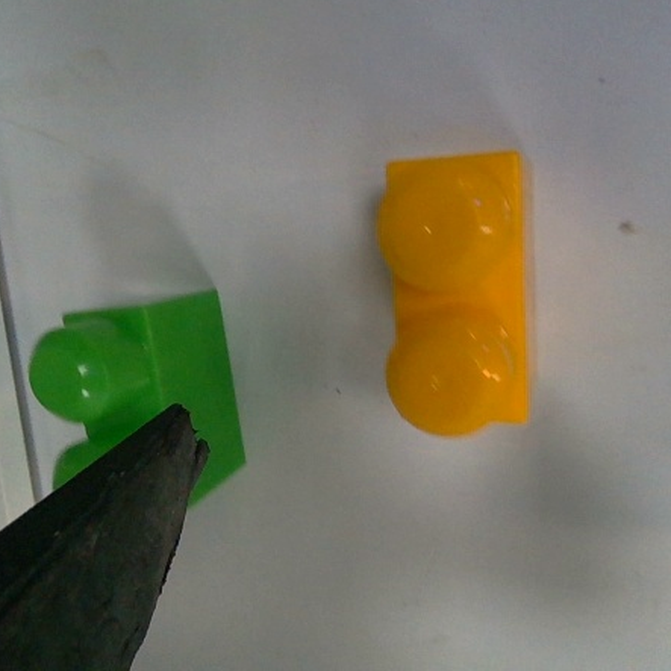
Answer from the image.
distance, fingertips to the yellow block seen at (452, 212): 4.8 cm
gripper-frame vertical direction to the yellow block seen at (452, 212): up
